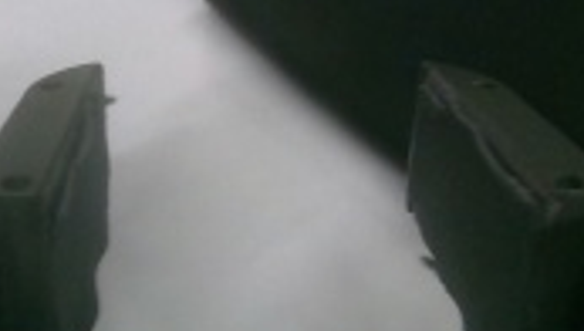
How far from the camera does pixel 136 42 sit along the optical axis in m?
0.130

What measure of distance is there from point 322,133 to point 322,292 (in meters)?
0.028

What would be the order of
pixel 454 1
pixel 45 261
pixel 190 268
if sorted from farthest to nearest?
1. pixel 454 1
2. pixel 190 268
3. pixel 45 261

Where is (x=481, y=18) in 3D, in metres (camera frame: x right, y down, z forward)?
(0.036, -0.029, 0.145)

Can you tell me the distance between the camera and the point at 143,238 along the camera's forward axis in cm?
11.8

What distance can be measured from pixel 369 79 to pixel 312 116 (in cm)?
1.3

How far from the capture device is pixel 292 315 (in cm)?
12.1

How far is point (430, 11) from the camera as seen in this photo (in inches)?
5.56

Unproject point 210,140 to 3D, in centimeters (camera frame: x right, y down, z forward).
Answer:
(-1.4, -0.4, 12.7)

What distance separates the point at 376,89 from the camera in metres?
0.125

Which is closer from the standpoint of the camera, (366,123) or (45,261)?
(45,261)

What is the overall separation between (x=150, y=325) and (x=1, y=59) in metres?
0.052

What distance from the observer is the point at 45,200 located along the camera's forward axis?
0.224ft

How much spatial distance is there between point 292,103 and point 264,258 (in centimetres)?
2.9

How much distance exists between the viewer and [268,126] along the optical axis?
0.131 meters

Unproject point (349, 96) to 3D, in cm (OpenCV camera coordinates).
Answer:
(0.9, -1.2, 12.6)

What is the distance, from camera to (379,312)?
12.5 centimetres

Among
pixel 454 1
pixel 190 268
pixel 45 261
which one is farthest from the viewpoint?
pixel 454 1

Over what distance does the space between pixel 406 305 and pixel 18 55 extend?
7.8 cm

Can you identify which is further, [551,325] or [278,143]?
[278,143]

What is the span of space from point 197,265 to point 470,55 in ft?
0.206

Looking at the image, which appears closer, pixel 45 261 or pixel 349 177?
pixel 45 261

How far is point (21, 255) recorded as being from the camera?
6.9cm
